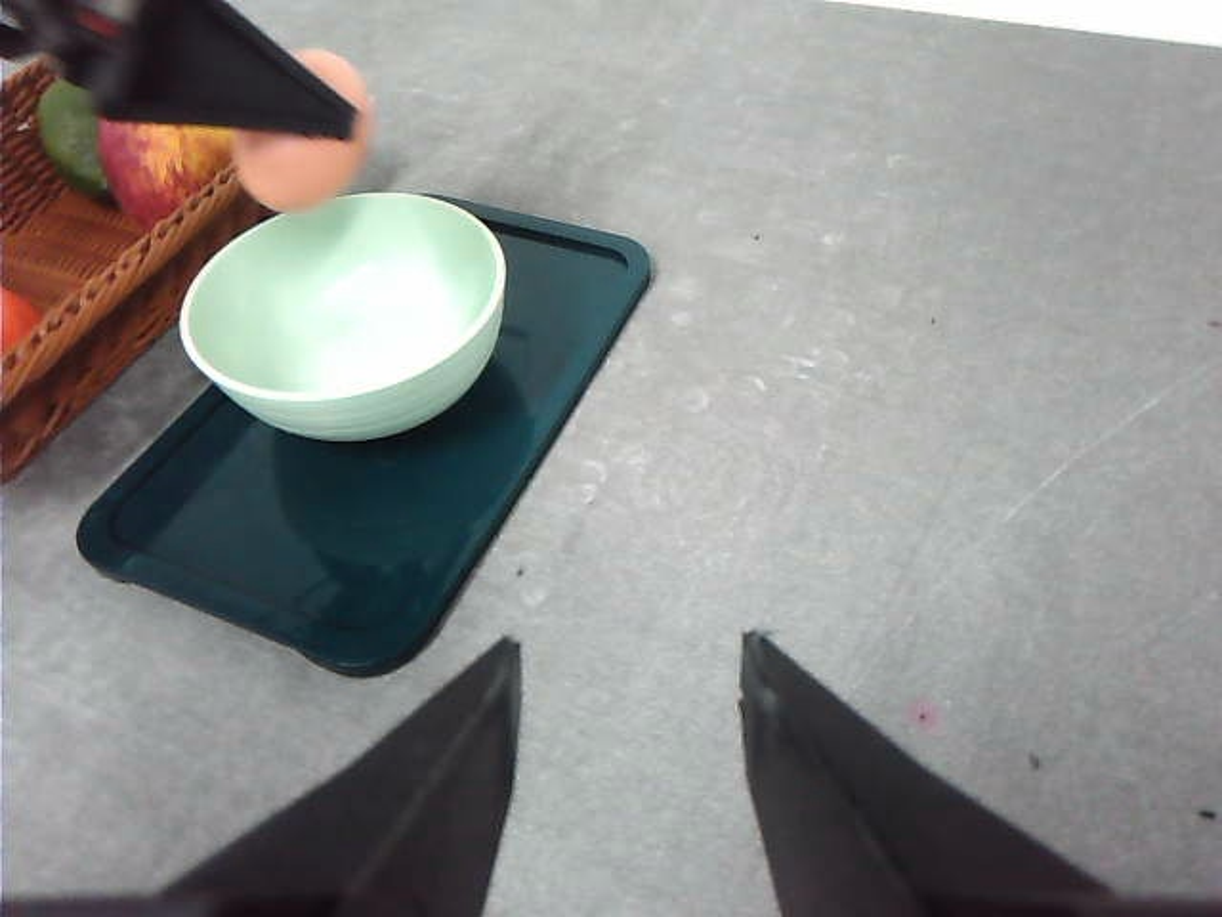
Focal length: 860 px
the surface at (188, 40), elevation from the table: 16.9 cm
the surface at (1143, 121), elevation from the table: 0.0 cm
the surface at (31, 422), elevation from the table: 2.0 cm
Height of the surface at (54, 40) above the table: 17.5 cm
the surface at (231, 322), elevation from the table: 4.4 cm
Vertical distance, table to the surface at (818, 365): 0.0 cm
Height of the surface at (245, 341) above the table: 3.7 cm
